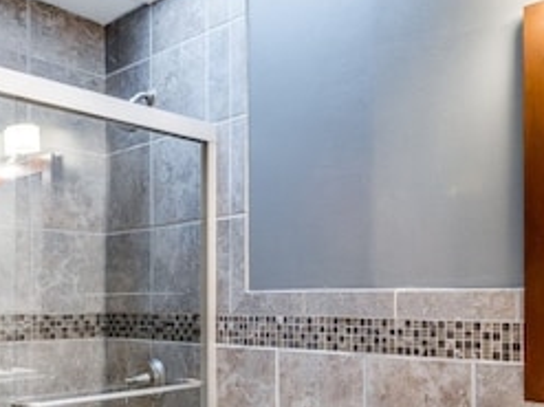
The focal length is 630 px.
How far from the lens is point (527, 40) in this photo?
1432 millimetres

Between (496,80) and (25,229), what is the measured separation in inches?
57.3

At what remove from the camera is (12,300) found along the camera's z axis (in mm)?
1989

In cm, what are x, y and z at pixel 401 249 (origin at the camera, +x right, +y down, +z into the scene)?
(34, 12, 161)

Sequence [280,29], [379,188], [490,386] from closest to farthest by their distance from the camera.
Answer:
1. [490,386]
2. [379,188]
3. [280,29]

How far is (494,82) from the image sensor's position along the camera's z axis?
1.49m

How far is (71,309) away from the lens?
2094 millimetres

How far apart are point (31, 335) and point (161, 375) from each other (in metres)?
0.43

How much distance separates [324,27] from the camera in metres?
1.90

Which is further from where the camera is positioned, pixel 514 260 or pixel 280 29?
pixel 280 29

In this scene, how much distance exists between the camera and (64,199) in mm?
2101

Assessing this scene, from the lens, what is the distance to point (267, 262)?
1.95 metres

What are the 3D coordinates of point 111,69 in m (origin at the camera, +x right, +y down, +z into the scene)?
(-0.64, -0.52, 2.69)

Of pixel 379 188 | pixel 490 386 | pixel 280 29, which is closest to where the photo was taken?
pixel 490 386

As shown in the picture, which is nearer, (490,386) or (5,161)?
(490,386)

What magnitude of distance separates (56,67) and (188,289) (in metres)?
1.07

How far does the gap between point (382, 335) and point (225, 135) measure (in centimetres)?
90

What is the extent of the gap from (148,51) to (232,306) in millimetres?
1065

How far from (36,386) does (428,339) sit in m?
1.25

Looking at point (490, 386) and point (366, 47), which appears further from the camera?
point (366, 47)

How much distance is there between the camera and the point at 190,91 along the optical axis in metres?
2.32

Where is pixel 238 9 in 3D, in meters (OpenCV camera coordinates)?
(-0.10, -0.61, 2.16)

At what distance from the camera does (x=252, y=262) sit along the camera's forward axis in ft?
6.56
